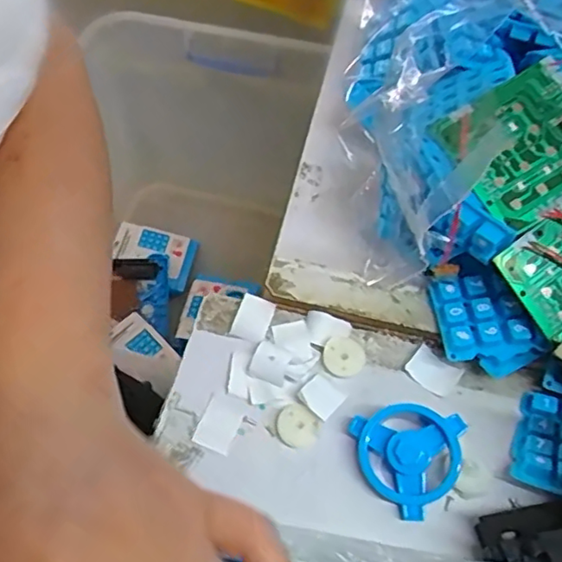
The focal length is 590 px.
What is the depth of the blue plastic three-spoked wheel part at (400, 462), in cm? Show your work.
Opposite edges: (347, 426), (467, 426)
True size ≈ 6.0 cm
Apparent size = 467 - 347 = 120 px
Depth = focal length × true size / apparent size = 590 × 6.0 / 120 = 29.5 cm
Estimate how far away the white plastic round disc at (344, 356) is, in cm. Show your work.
Opposite edges: (321, 356), (366, 356)
True size ≈ 2.5 cm
Apparent size = 366 - 321 = 45 px
Depth = focal length × true size / apparent size = 590 × 2.5 / 45 = 32.8 cm
